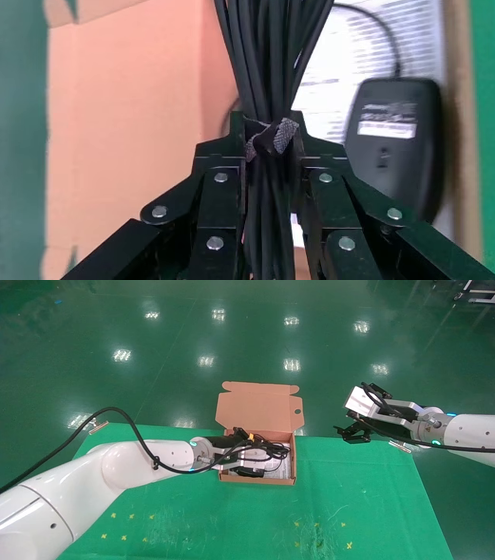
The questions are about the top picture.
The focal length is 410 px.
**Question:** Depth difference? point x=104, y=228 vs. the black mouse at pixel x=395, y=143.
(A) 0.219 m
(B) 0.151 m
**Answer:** (B) 0.151 m

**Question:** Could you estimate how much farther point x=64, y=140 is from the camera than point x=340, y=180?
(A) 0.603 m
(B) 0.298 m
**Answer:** (B) 0.298 m

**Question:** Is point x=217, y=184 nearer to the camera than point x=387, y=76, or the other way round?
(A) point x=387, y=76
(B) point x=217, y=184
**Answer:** (B) point x=217, y=184

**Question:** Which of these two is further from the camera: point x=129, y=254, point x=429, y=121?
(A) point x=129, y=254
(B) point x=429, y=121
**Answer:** (B) point x=429, y=121

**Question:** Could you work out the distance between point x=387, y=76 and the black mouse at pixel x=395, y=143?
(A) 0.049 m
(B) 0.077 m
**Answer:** (A) 0.049 m

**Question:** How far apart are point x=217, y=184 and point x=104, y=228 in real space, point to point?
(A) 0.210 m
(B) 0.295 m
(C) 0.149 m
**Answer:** (B) 0.295 m

